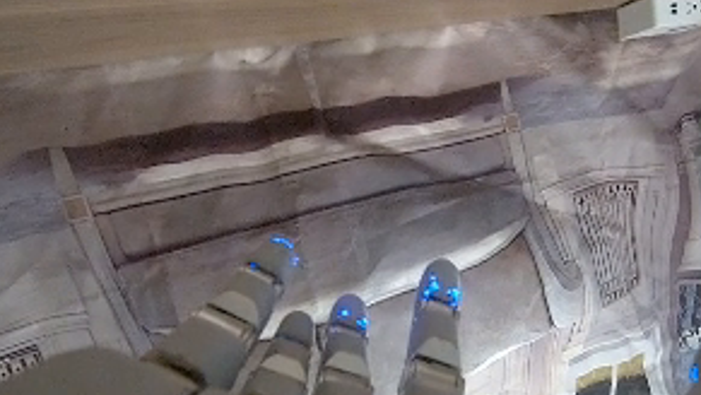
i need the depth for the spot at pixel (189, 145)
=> 63 centimetres
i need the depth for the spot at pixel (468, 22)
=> 76 centimetres
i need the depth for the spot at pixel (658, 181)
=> 91 centimetres
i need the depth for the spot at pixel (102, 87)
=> 63 centimetres
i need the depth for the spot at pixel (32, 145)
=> 59 centimetres
